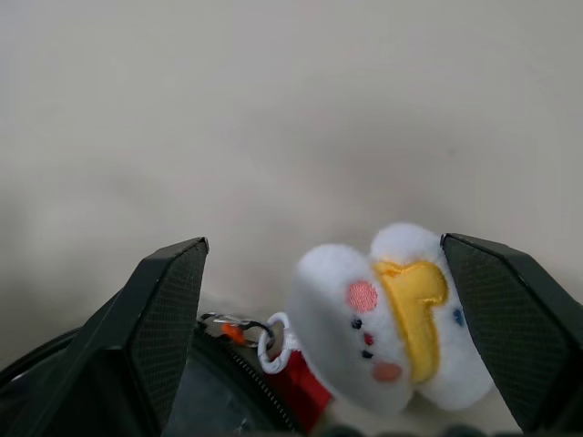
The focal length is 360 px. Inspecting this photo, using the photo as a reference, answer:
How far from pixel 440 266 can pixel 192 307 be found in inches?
3.00

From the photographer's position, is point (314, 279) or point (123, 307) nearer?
point (123, 307)

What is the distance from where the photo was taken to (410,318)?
0.109m

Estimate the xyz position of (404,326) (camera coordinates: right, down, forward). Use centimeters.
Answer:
(3.6, 3.3, 10.9)

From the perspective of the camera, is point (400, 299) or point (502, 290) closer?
point (502, 290)

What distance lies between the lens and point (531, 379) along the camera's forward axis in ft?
0.220

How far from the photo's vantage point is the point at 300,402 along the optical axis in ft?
0.424

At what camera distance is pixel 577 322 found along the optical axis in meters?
0.061

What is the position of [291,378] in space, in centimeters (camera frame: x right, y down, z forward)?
(0.2, 5.9, 13.2)

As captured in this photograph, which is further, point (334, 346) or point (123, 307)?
point (334, 346)

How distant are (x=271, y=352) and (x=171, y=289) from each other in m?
0.076

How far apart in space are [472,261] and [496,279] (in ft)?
0.036

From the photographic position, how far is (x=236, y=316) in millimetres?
151

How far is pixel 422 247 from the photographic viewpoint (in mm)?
119

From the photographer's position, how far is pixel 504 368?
2.95 inches

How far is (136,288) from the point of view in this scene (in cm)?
7.0

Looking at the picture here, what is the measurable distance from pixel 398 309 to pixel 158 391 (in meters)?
0.073

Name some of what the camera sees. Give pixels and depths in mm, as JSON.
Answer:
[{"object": "white-yellow plush charm", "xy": [388, 319], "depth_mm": 110}]
